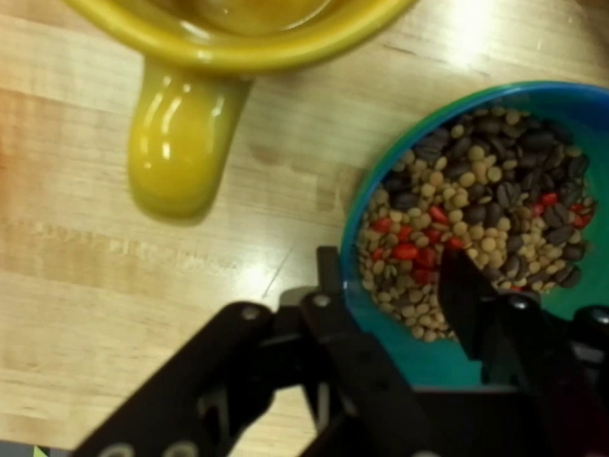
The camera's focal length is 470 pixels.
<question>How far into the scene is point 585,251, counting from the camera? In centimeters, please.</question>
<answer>19.8 centimeters</answer>
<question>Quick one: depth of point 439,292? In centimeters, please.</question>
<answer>17.5 centimeters</answer>
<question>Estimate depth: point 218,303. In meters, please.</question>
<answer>0.215 meters</answer>
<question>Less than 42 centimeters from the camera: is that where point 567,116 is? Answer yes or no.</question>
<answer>Yes</answer>
